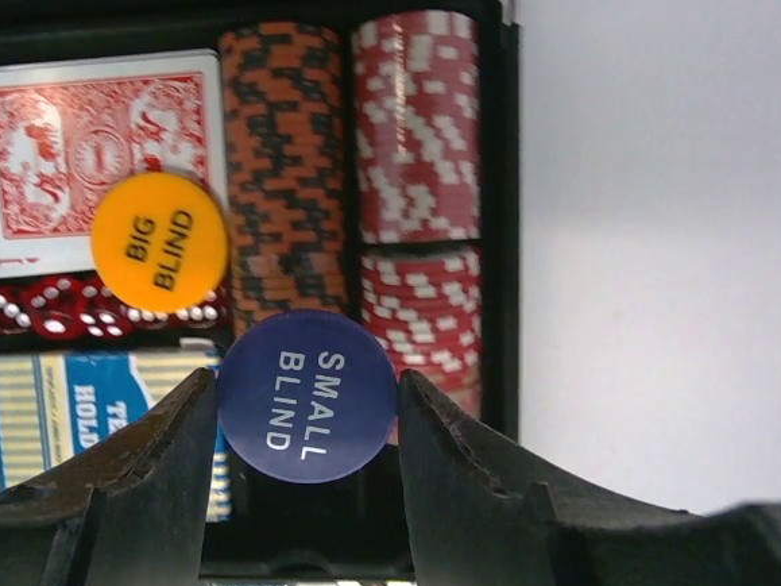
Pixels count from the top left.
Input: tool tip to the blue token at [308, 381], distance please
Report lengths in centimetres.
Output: 0.3 centimeters
